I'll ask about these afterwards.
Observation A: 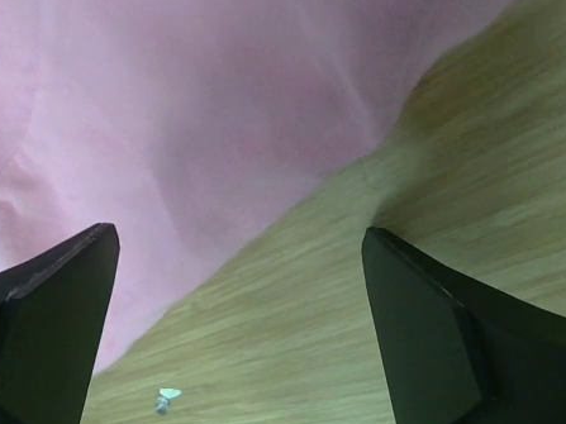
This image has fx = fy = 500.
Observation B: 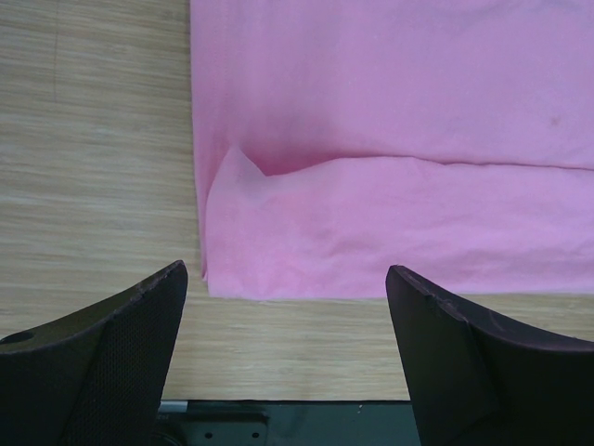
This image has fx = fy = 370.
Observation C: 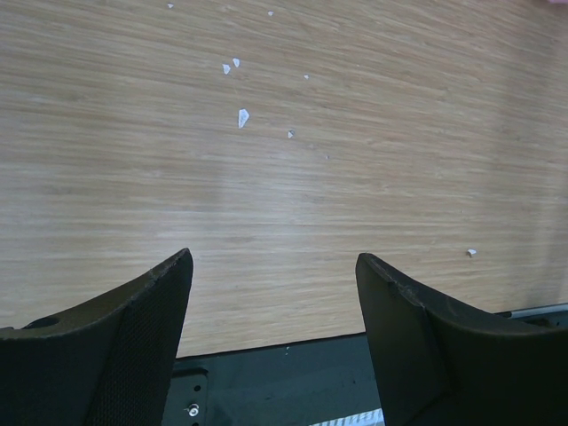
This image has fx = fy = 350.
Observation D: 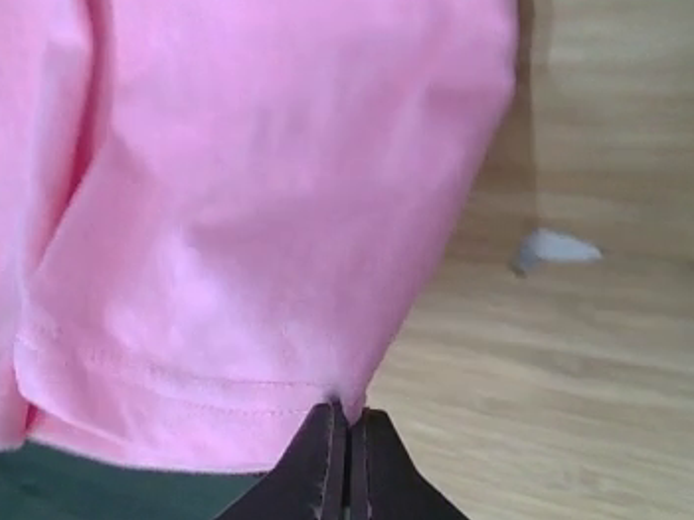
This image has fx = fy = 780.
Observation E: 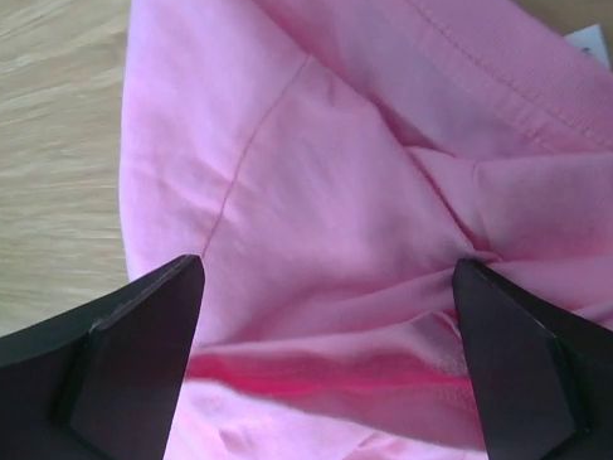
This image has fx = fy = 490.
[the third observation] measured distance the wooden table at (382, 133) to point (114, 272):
28cm
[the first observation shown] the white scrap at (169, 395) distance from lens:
26cm
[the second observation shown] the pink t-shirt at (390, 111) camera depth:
25cm
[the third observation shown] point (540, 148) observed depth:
47cm
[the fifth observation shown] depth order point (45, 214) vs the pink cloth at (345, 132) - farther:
point (45, 214)
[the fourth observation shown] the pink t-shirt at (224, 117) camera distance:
21cm
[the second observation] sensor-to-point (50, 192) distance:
24cm
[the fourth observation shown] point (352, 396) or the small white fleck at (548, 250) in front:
point (352, 396)
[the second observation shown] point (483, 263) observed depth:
30cm
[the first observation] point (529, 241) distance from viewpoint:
14cm
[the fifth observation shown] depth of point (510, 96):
12cm
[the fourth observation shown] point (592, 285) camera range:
18cm
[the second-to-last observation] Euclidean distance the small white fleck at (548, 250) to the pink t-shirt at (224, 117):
9cm
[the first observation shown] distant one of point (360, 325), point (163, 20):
point (360, 325)
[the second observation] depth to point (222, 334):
29cm
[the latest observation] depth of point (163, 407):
12cm
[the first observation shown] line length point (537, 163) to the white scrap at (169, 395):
21cm
